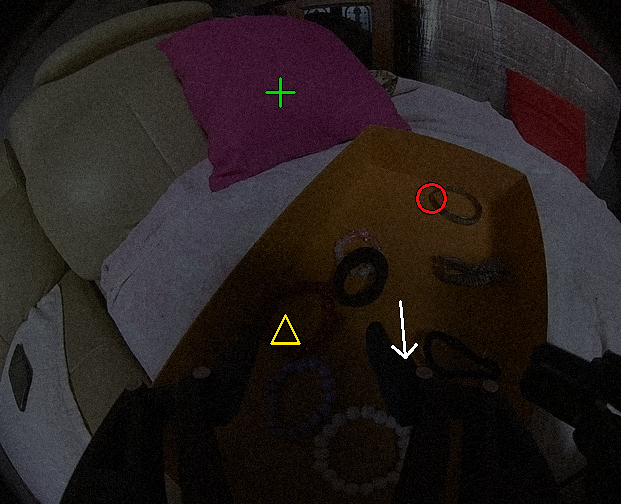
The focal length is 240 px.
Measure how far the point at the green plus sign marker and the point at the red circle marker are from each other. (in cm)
24.7
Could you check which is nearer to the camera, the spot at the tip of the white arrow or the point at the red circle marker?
spot at the tip of the white arrow
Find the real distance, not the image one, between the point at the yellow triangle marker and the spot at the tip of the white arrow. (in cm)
10.8
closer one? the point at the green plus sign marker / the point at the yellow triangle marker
point at the yellow triangle marker
